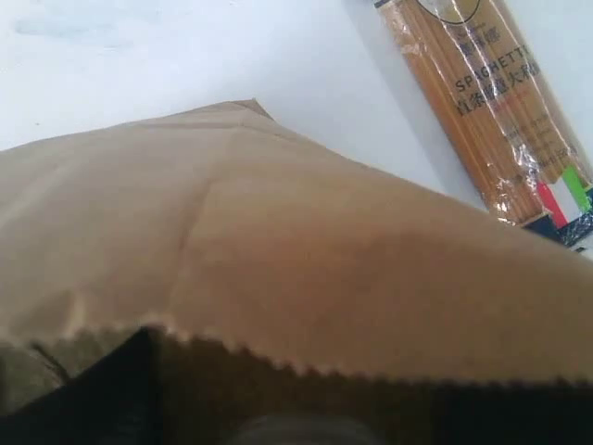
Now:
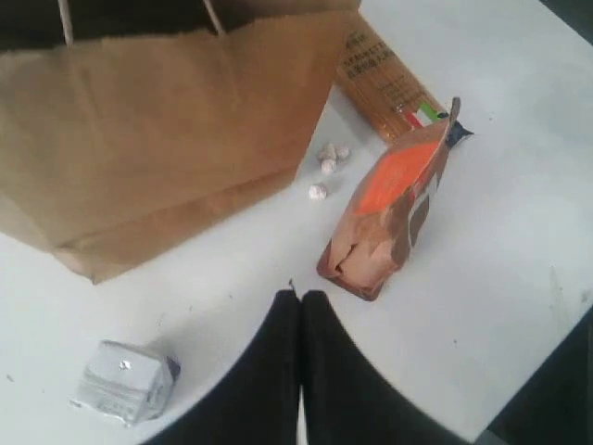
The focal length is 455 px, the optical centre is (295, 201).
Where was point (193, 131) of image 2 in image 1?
out of view
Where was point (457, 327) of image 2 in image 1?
out of view
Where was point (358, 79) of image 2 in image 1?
[472, 115]
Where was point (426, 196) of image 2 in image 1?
out of view
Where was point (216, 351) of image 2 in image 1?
out of view
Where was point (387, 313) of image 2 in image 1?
out of view
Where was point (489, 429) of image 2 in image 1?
out of view
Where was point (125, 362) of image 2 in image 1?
out of view
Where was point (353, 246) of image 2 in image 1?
out of view
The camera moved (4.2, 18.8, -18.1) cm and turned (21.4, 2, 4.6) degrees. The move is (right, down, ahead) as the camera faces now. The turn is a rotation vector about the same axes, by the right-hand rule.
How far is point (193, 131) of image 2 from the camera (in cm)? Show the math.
Same point in image 1: out of view, so can't triangulate
Depth by eye ≈ 28.1 cm
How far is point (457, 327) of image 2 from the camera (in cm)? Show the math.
Same point in image 1: out of view, so can't triangulate
Depth by eye ≈ 43.7 cm
